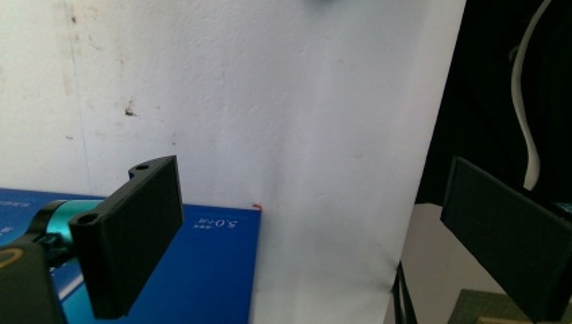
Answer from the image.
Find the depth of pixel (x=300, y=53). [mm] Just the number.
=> 228
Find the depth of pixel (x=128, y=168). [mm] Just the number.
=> 254
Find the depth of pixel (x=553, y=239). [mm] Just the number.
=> 63
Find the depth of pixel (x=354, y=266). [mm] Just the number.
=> 295
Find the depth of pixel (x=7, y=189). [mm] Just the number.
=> 255
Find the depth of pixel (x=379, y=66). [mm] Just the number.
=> 233
